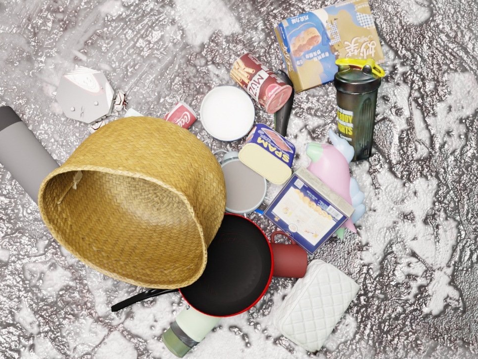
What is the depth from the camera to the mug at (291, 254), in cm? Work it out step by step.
Opposite edges: (281, 230), (281, 277)
True span across the line of sight: about 10.4 cm
Apparent span = 277 - 230 = 47 px
Focal length: about 460 px
Depth = focal length * true span / apparent span = 460 * 10.4 / 47 = 101.8 cm
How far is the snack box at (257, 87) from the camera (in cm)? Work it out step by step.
Opposite edges: (234, 62), (284, 104)
True span across the line of sight: about 13.8 cm
Apparent span = sqrt((284 - 234)^2 + (104 - 62)^2) = 65 px
Depth = focal length * true span / apparent span = 460 * 13.8 / 65 = 97.7 cm
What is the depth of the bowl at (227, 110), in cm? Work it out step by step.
Opposite edges: (227, 85), (227, 141)
True span across the line of sight: about 12.1 cm
Apparent span = 141 - 85 = 56 px
Depth = focal length * true span / apparent span = 460 * 12.1 / 56 = 99.4 cm
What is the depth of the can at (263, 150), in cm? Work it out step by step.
Opposite edges: (245, 141), (291, 173)
True span across the line of sight: about 12.1 cm
Apparent span = sqrt((291 - 245)^2 + (173 - 141)^2) = 56 px
Depth = focal length * true span / apparent span = 460 * 12.1 / 56 = 99.4 cm
